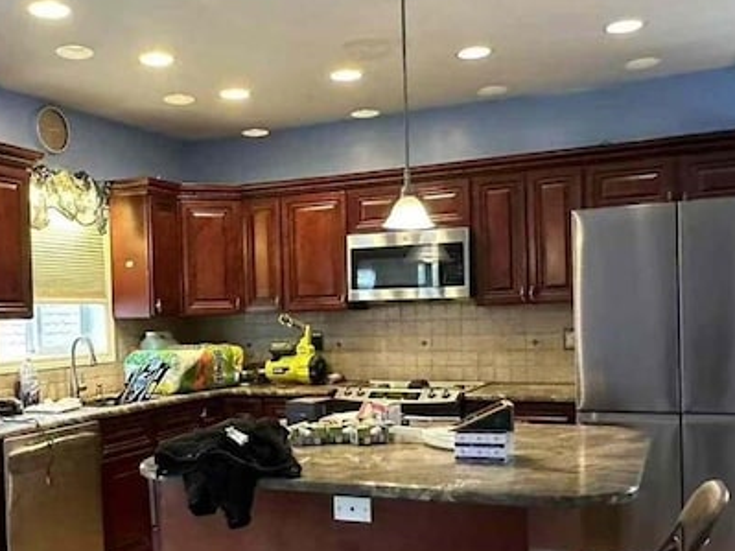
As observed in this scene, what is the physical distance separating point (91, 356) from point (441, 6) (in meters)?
2.96

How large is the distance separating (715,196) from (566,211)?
760 millimetres

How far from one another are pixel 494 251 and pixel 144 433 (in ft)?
7.47

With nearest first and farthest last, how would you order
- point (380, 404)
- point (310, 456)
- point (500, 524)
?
point (500, 524) → point (310, 456) → point (380, 404)

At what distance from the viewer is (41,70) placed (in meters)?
4.30

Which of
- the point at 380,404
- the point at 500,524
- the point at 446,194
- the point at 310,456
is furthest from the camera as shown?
the point at 446,194

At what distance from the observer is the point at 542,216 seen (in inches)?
197

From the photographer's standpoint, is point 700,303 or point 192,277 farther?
point 192,277

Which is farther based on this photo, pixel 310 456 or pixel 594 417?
pixel 594 417

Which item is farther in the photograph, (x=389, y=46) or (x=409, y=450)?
(x=389, y=46)

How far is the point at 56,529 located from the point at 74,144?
237 cm

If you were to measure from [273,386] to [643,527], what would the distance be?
2.41m

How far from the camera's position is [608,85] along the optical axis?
520cm

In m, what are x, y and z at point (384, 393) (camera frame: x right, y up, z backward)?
(0.10, -0.70, -5.05)

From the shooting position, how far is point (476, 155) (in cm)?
550

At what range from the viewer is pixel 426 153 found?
5.62 m

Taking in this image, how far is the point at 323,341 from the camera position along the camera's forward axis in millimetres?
5860

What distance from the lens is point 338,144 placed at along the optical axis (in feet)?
19.3

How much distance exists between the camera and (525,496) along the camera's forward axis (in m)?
2.25

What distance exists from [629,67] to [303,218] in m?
2.13

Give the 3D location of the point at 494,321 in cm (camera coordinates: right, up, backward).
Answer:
(79, -29, -542)

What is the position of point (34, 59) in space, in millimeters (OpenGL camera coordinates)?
(-1625, 1050, -4110)

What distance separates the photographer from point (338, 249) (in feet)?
18.1
